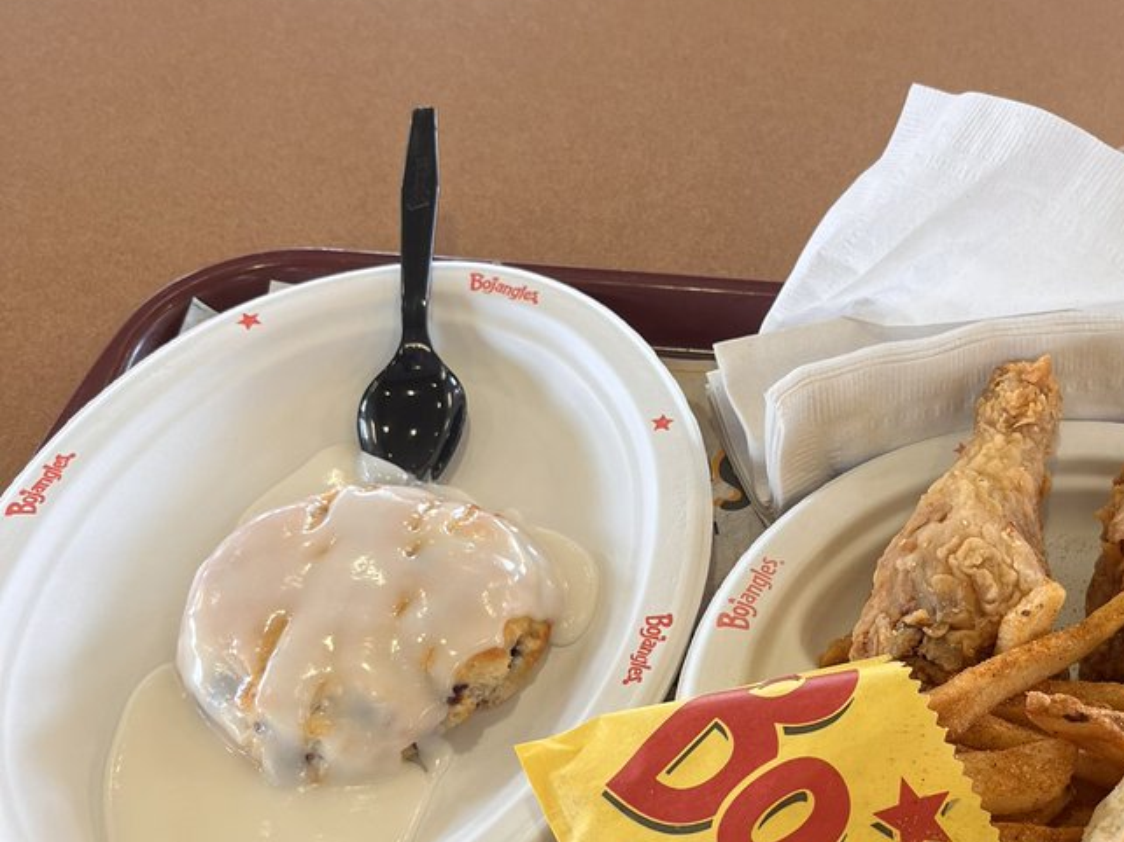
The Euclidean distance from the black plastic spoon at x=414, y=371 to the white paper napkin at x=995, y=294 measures 17 cm.
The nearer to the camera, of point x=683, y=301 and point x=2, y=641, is point x=2, y=641.
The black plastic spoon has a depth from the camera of 56 cm.
